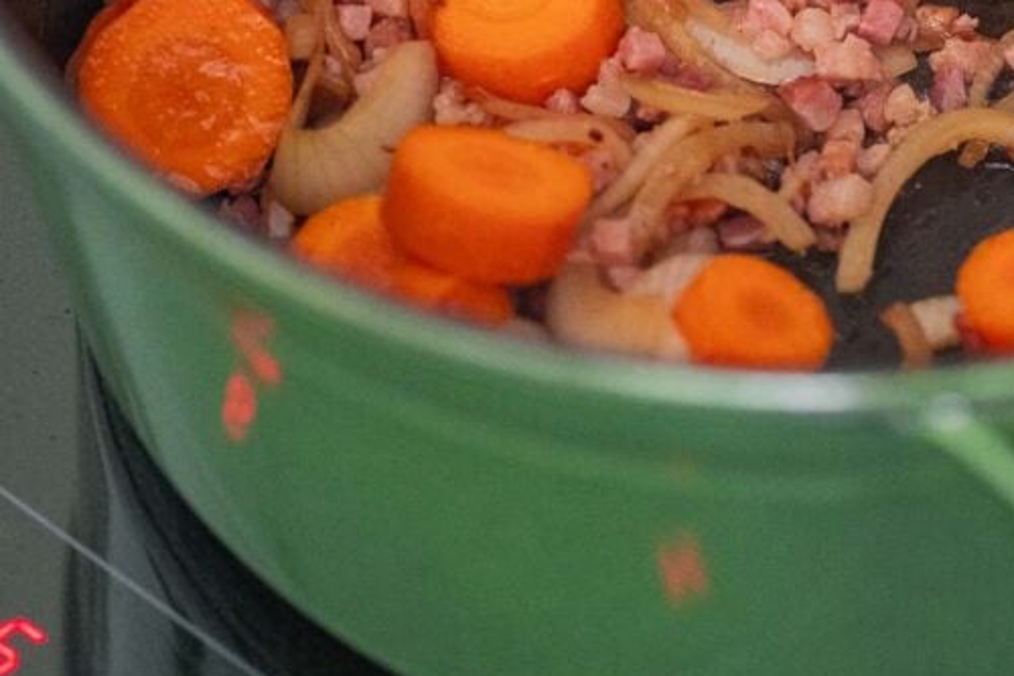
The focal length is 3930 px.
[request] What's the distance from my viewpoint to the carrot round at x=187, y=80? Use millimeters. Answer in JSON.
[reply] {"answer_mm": 591}
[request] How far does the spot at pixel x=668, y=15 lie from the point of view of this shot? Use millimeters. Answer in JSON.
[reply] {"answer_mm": 612}
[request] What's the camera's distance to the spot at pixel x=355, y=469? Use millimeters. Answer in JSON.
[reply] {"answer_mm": 481}
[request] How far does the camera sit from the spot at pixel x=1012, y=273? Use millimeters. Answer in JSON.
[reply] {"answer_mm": 555}
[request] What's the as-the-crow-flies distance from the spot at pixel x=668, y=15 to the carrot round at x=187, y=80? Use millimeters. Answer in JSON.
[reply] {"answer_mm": 75}
